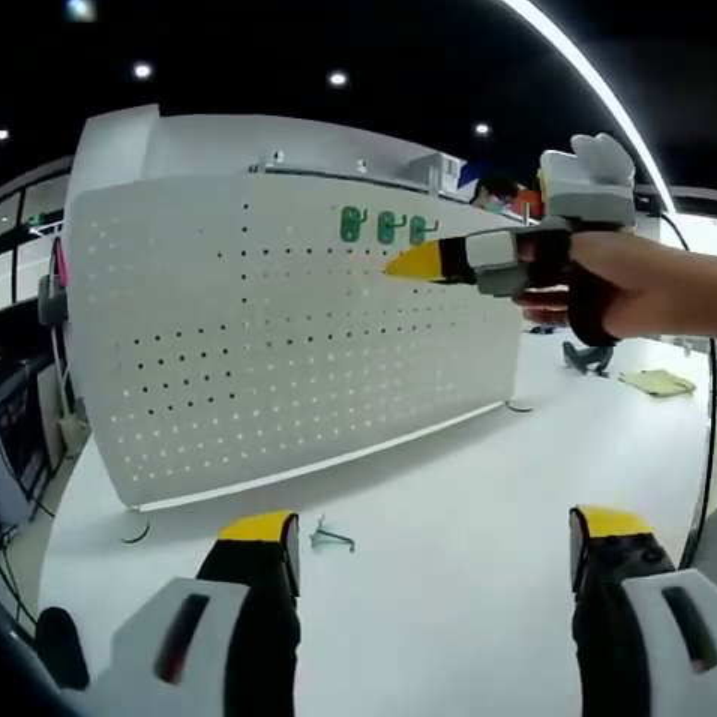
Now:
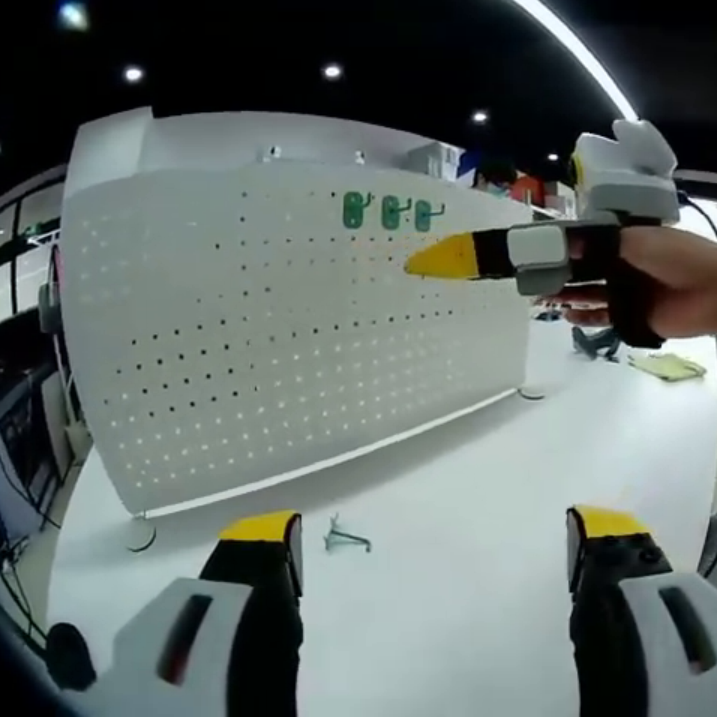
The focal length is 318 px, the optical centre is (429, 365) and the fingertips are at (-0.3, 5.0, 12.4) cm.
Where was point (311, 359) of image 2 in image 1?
[305, 366]
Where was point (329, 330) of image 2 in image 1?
[323, 339]
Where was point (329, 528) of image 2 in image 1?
[316, 528]
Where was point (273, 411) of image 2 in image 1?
[268, 414]
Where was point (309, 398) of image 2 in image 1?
[302, 403]
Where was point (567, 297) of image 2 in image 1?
[534, 301]
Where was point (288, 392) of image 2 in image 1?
[283, 396]
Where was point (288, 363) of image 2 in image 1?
[284, 369]
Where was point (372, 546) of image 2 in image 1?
[356, 546]
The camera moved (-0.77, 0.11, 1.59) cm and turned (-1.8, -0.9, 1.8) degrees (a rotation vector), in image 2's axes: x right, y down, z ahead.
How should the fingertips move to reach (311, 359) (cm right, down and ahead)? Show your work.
In image 1: (305, 366)
Lens distortion: small
Without the rotation = (305, 366) rotated by (1.8, 0.9, -1.8) degrees = (311, 360)
Parallax in y = 360 - 359 = 1 px, too small to triangulate
Estimated depth ~ 34.5 cm
Right of the camera ~ -13.5 cm
Down from the camera ~ -0.7 cm
Offset = (right, down, depth) - fingertips = (-13.5, -0.7, 34.5) - (-0.3, 5.0, 12.4) = (-13.2, -5.7, 22.1) cm
If I closed now, would that point be between the fingertips? no
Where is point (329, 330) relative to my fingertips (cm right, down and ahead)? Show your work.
In image 1: (323, 339)
Lens distortion: small
Without the rotation = (323, 339) rotated by (1.8, 0.9, -1.8) degrees = (327, 332)
Parallax in x = 327 - 329 = -2 px, too small to triangulate
Estimated depth ~ 35.2 cm
Right of the camera ~ -11.5 cm
Down from the camera ~ -4.0 cm
Offset = (right, down, depth) - fingertips = (-11.5, -4.0, 35.2) - (-0.3, 5.0, 12.4) = (-11.2, -9.0, 22.8) cm
If I closed now, would that point be between the fingertips? no
